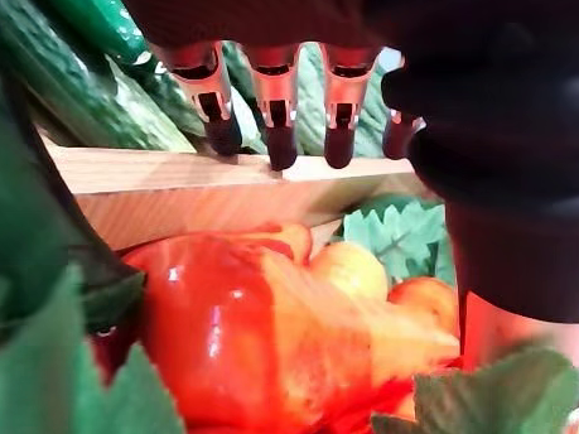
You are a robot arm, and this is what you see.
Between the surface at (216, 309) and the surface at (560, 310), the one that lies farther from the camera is the surface at (216, 309).
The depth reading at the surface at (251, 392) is 4 inches.
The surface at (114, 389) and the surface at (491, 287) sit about 3 inches from each other.
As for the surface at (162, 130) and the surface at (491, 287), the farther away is the surface at (162, 130).
